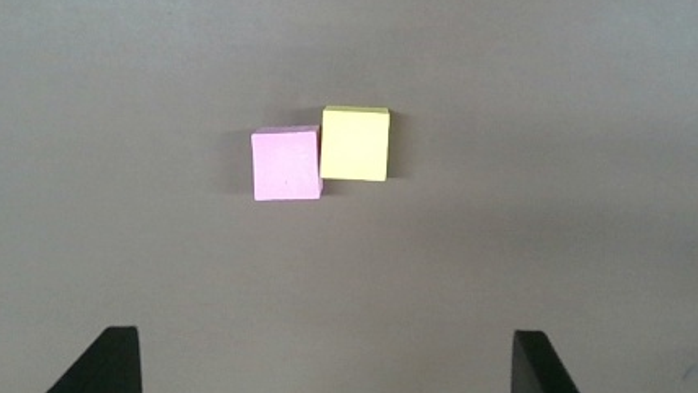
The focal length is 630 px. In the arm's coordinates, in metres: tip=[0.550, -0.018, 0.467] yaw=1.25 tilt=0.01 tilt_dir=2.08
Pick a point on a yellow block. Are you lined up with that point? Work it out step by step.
Yellow block: pixel (354, 132)
Going straight down, the gripper lands at: (350, 161)
Offset right in the image ≈ 0.004 m
Offset up in the image ≈ 0.026 m
Image right, in the arm's axes = (cos(yaw), sin(yaw)) = (cos(1.25), sin(1.25)) = (0.315, 0.949)
Image up, in the arm's axes = (-sin(yaw), cos(yaw)) = (-0.949, 0.315)
Move = offset right · image right + offset up · image up = 0.004 · (0.315, 0.949) + 0.026 · (-0.949, 0.315) = (-0.023, 0.012) m
Goal = tip + move = (0.550, -0.018) + (-0.023, 0.012) = (0.527, -0.006) m
Distance to move = √((-0.023)² + 0.012²) = 0.026 m
Lined up (within 0.02 m)? 0.026 ≥ 0.02, so no
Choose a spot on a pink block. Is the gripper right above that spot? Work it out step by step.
Pink block: pixel (286, 168)
Going straight down, the gripper lands at: (350, 161)
Offset right in the image ≈ -0.059 m
Offset up in the image ≈ -0.006 m
Image right, in the arm's axes = (cos(yaw), sin(yaw)) = (cos(1.25), sin(1.25)) = (0.315, 0.949)
Image up, in the arm's axes = (-sin(yaw), cos(yaw)) = (-0.949, 0.315)
Move = offset right · image right + offset up · image up = -0.059 · (0.315, 0.949) + (-0.006) · (-0.949, 0.315) = (-0.013, -0.058) m
Goal = tip + move = (0.550, -0.018) + (-0.013, -0.058) = (0.537, -0.076) m
Distance to move = √((-0.013)² + (-0.058)²) = 0.059 m
Lined up (within 0.02 m)? 0.059 ≥ 0.02, so no
